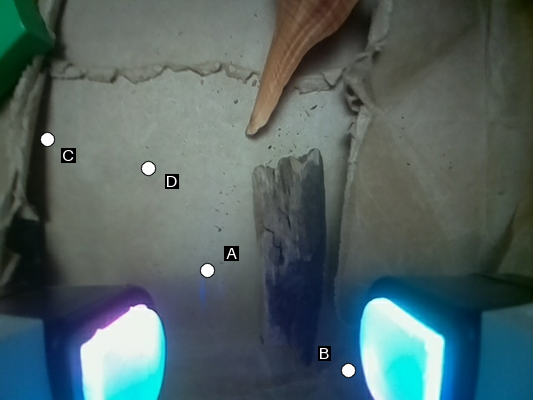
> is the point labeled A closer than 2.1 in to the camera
no
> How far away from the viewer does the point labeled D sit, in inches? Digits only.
3.7
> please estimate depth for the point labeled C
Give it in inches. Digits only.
3.5
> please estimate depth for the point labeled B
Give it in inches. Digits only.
3.7
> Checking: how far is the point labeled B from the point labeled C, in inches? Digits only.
5.2
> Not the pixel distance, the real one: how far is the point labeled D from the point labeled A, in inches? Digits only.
1.6
